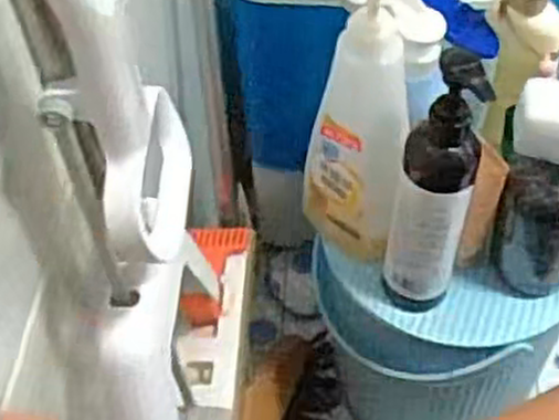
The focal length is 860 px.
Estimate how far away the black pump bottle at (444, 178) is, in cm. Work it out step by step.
Edges: (464, 49), (411, 310)
Physical size ~ 19.8 cm
Apparent size = sqrt((464 - 411)**2 + (310 - 49)**2) = 266 px
Depth = focal length * physical size / apparent size = 860 * 19.8 / 266 = 64.0 cm
